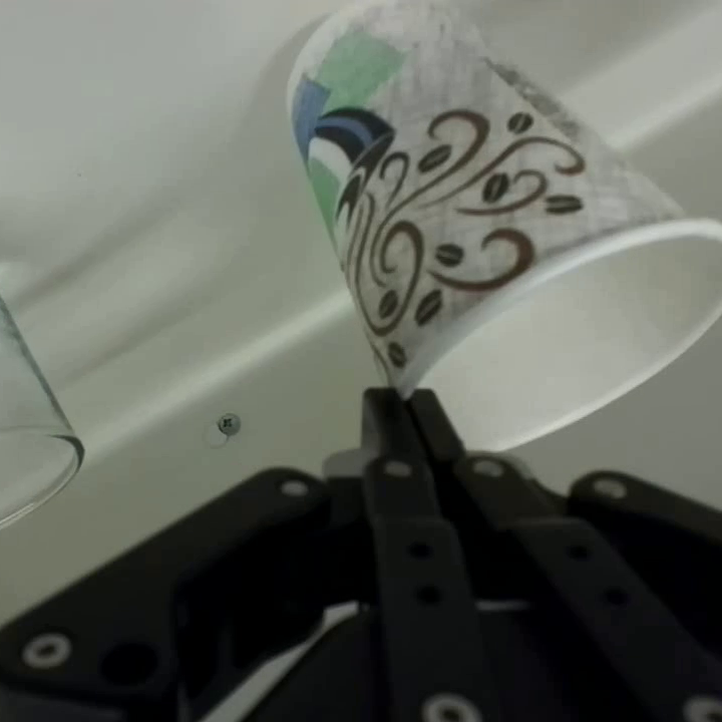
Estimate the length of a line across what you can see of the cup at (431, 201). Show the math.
Physical size ≈ 13.2 cm
Edge pixels: (289, 85), (647, 377)
Size in the image = √((647 − 289)² + (377 − 85)²) = 462 px
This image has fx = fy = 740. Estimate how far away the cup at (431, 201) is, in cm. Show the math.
Depth = focal length × physical size / size in the image = 740 × 13.2 / 462 = 21.1 cm
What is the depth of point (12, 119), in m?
0.210
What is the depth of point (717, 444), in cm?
37.5
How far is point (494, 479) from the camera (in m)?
0.125
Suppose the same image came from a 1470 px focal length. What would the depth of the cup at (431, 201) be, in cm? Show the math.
Depth = focal length × physical size / size in the image = 1470 × 13.2 / 462 = 42.0 cm
